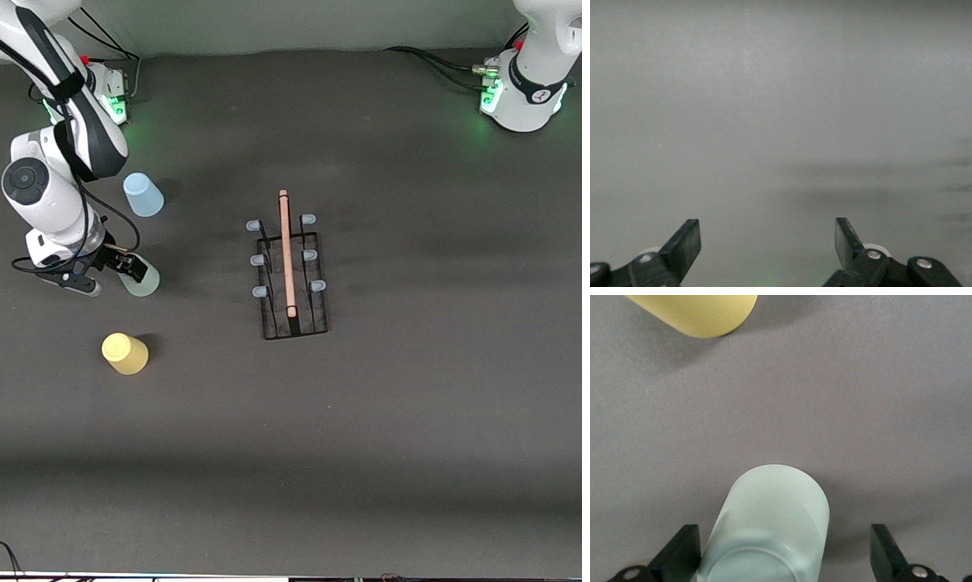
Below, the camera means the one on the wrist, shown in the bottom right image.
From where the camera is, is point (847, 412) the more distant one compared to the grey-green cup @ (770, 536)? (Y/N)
Y

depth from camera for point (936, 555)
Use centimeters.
approx. 21.3 centimeters

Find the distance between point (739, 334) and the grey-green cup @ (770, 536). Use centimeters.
approx. 13.6 centimeters

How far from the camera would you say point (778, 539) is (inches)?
approx. 5.0 inches

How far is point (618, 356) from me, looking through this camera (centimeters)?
approx. 21.0 centimeters

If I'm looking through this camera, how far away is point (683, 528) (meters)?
approx. 0.147 meters

